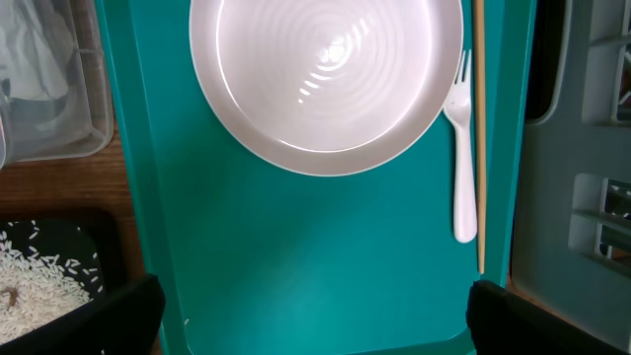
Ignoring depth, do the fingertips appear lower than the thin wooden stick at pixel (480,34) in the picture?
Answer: yes
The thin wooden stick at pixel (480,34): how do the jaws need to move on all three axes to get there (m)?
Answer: right: 0.125, then up: 0.065, then forward: 0.194
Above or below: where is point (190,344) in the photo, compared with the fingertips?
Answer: below
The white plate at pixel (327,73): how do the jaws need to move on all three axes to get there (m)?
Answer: right: 0.009, then up: 0.038, then forward: 0.175
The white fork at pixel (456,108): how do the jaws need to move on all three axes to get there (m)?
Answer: right: 0.111, then up: 0.011, then forward: 0.179
